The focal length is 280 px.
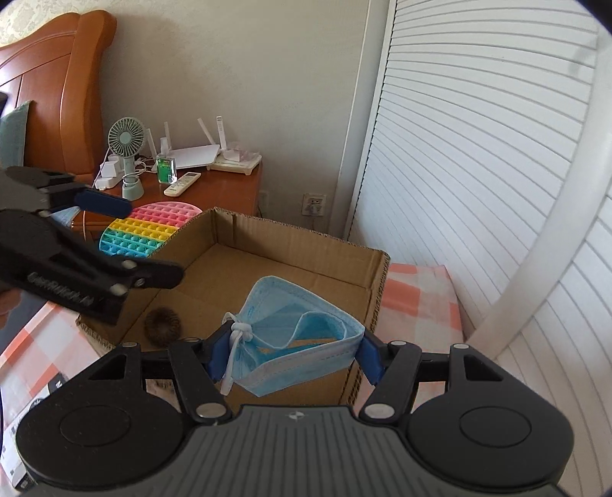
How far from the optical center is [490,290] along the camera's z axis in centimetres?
33.1

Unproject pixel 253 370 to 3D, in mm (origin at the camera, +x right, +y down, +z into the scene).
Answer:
(-18, 46, 114)

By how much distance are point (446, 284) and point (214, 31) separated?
90.2 centimetres

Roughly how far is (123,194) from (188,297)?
0.478 meters

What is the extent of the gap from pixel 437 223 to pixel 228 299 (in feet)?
1.282

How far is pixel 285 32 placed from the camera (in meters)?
0.647

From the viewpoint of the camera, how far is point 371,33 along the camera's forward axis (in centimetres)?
63.3

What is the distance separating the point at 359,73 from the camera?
72.5 cm

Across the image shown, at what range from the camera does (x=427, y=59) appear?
1.464 feet

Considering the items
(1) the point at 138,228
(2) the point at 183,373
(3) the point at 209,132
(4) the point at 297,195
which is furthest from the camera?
(4) the point at 297,195

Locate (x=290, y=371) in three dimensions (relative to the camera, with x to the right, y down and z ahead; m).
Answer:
(-0.002, 0.046, 0.115)

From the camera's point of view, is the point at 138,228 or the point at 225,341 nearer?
the point at 225,341

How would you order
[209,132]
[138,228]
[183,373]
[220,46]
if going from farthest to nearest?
[209,132], [220,46], [138,228], [183,373]

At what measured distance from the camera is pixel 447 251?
0.446 meters

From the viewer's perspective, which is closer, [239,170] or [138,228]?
[138,228]

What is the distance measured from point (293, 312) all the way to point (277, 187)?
90.9cm

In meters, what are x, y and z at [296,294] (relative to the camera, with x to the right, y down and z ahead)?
(0.000, 0.016, 0.139)

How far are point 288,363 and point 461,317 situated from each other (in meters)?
0.387

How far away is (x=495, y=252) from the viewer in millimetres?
323

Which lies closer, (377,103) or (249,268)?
(249,268)

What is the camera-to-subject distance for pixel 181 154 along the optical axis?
0.782m

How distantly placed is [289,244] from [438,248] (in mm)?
285

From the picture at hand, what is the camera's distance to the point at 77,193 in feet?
0.559
